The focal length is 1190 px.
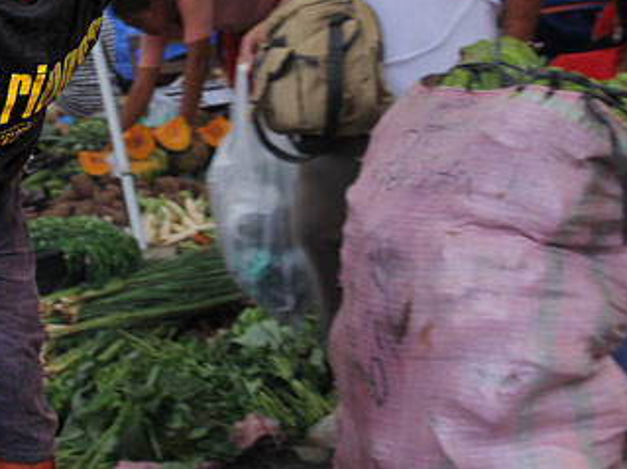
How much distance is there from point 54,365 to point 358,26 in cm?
185

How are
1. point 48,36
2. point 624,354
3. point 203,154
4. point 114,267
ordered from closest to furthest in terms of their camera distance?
point 48,36
point 624,354
point 114,267
point 203,154

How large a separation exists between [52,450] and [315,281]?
1378mm

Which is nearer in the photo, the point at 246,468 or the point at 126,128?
the point at 246,468

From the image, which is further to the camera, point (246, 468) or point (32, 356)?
point (246, 468)

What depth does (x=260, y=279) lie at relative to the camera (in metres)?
3.86

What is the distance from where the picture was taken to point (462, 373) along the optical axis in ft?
7.57

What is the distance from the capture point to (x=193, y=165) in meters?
6.53

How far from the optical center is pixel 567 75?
2.63 metres

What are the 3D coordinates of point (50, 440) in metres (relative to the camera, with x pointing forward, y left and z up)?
(2.26, 0.50, -0.39)

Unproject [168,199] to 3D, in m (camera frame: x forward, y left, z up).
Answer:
(6.03, 0.74, 0.18)

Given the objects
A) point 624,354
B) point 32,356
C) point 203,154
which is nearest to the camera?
point 32,356

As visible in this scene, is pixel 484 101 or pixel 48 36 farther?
pixel 484 101

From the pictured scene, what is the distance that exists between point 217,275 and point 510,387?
2.42 metres

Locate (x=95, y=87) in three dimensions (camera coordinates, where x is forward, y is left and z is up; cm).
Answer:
(739, 138, 93)

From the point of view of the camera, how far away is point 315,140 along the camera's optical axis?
126 inches

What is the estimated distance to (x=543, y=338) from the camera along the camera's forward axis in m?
2.32

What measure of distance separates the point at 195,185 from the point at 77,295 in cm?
159

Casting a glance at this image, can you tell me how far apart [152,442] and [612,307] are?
1.45m

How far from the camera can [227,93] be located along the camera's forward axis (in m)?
7.21

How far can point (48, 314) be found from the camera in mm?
4680

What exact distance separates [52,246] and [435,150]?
280 cm

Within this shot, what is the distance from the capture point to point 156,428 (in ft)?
11.2
